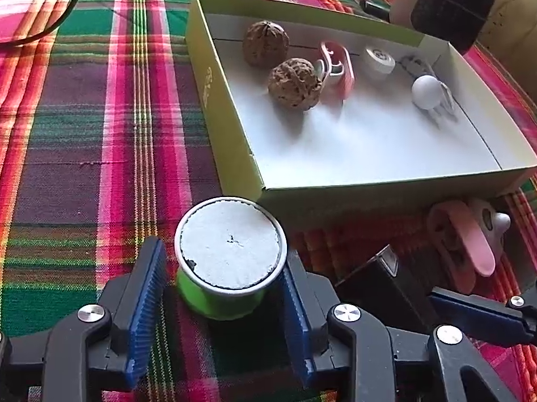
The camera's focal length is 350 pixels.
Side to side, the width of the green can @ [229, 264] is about 33 mm.
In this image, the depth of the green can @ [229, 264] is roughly 98 mm.
